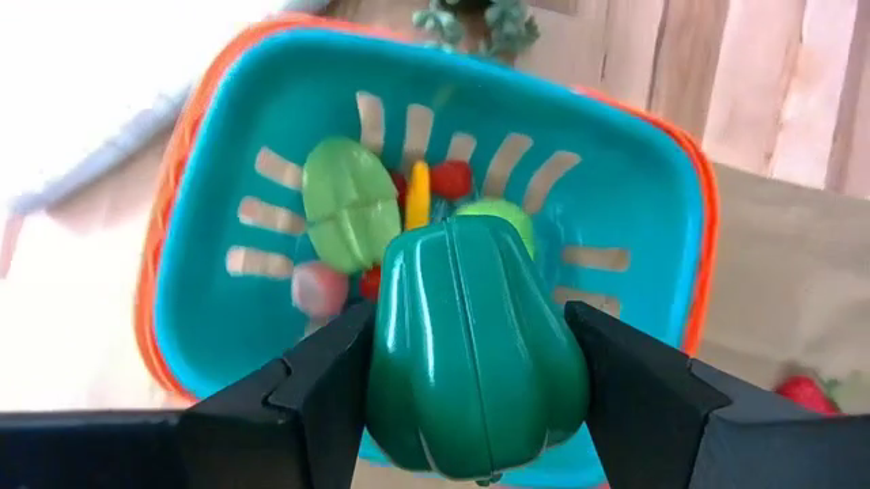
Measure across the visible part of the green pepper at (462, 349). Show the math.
Real size ≈ 4.1 cm
Edge pixels: (367, 388), (553, 313)
Apparent size = sqrt((553 - 367)^2 + (388 - 313)^2) = 201 px
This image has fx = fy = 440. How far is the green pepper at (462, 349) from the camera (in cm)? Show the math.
Distance from the camera = focal length * real size / apparent size = 440 * 4.1 / 201 = 9.0 cm
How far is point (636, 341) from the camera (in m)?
0.08
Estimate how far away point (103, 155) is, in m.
0.24
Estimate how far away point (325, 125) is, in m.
0.23
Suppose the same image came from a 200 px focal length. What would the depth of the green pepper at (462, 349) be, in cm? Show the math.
Distance from the camera = focal length * real size / apparent size = 200 * 4.1 / 201 = 4.1 cm
